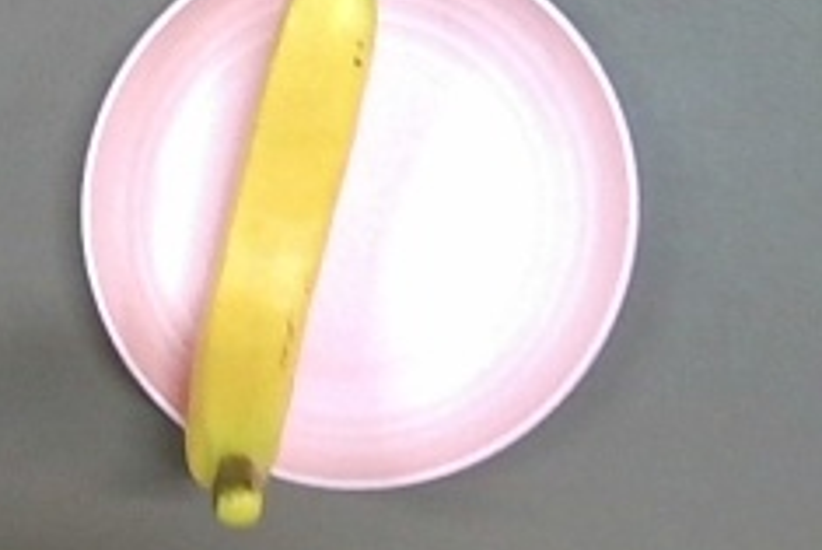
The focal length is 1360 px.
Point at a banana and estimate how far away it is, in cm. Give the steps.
Location: (323, 57)
Edge pixels: (231, 217), (326, 240)
Apparent size = √((326 - 231)² + (240 - 217)²) = 98 px
Real size ≈ 3.4 cm
Depth = focal length · real size / apparent size = 1360 · 3.4 / 98 = 47.2 cm
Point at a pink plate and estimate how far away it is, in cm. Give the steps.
Location: (484, 225)
Edge pixels: (120, 72), (604, 339)
Apparent size = √((604 - 120)² + (339 - 72)²) = 553 px
Real size ≈ 19.8 cm
Depth = focal length · real size / apparent size = 1360 · 19.8 / 553 = 48.7 cm
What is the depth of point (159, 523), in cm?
52.5
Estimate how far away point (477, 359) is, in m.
0.501
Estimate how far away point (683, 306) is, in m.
0.507
